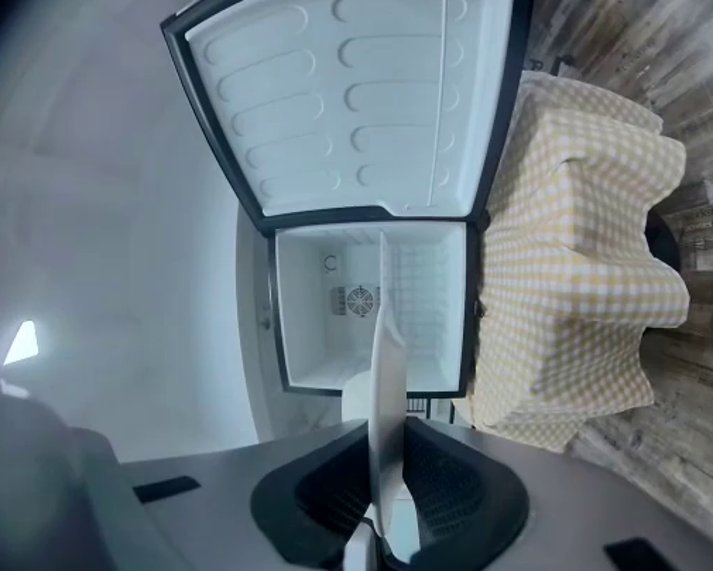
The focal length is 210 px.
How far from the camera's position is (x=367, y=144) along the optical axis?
0.30m

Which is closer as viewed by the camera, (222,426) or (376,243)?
(376,243)

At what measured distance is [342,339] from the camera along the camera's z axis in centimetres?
68.7

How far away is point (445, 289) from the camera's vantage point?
1.776 feet

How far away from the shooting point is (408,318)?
2.083 ft

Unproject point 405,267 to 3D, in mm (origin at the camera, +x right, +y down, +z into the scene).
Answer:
(146, -55, 631)

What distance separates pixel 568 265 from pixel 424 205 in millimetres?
221

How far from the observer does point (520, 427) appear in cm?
30.5

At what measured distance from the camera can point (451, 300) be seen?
48.8 centimetres

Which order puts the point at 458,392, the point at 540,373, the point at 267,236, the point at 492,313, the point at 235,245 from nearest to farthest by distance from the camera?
1. the point at 540,373
2. the point at 492,313
3. the point at 458,392
4. the point at 267,236
5. the point at 235,245

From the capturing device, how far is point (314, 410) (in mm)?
3297

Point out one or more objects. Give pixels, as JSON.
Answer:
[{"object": "plate", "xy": [388, 379]}]

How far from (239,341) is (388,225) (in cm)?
157.6

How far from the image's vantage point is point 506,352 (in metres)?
0.29

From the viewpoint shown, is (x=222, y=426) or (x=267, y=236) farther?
(x=222, y=426)

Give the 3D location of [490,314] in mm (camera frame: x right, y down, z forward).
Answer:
(257, 51, 359)

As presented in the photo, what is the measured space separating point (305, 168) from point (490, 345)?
0.46 metres

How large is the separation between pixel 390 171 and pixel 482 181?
0.468ft
